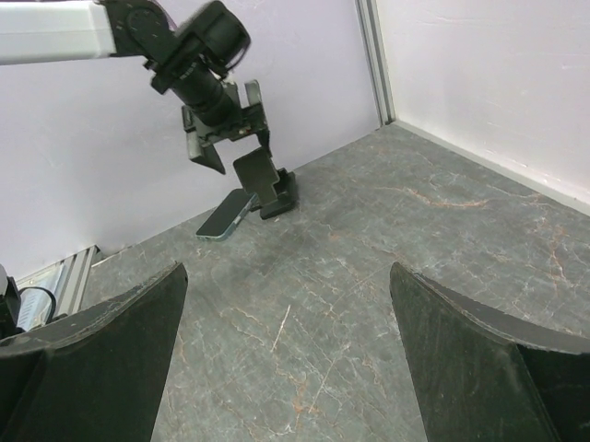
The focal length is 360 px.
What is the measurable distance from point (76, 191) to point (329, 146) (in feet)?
1.81

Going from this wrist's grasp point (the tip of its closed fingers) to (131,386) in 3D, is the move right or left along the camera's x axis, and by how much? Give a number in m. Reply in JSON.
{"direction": "left", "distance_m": 0.043}

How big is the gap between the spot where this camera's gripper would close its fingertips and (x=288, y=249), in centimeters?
41.4

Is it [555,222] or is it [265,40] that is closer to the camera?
[555,222]

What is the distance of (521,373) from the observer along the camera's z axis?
6.5cm

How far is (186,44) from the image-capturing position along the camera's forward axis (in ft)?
1.41

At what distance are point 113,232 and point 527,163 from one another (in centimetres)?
79.4

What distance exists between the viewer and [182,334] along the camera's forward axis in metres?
0.49

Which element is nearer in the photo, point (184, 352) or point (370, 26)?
point (184, 352)

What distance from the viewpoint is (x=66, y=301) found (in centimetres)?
64.5

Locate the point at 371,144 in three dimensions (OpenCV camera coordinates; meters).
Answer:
(0.160, -0.160, 0.742)

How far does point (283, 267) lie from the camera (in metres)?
0.53

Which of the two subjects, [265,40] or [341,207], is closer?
[341,207]

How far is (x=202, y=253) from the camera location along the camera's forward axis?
630 millimetres

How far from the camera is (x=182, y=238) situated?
0.69 metres

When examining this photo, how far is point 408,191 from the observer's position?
578 millimetres

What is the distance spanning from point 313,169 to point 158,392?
644 mm

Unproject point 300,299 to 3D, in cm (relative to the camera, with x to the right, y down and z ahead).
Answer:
(1.0, 10.2, 47.2)

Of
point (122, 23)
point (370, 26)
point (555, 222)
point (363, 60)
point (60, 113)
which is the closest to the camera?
point (122, 23)

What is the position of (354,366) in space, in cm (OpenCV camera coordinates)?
(6.4, 15.1, 37.6)

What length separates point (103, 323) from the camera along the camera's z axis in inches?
3.42

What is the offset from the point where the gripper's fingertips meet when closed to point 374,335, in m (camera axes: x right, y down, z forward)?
(0.092, 0.105, 0.247)

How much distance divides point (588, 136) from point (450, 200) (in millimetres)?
174

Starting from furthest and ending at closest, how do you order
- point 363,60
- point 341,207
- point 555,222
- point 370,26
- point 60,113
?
point 363,60 > point 370,26 > point 60,113 > point 341,207 > point 555,222

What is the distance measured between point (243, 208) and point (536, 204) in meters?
0.47

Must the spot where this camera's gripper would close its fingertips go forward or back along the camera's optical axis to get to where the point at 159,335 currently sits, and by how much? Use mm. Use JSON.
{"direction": "back", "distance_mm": 31}

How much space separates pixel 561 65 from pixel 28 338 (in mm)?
544
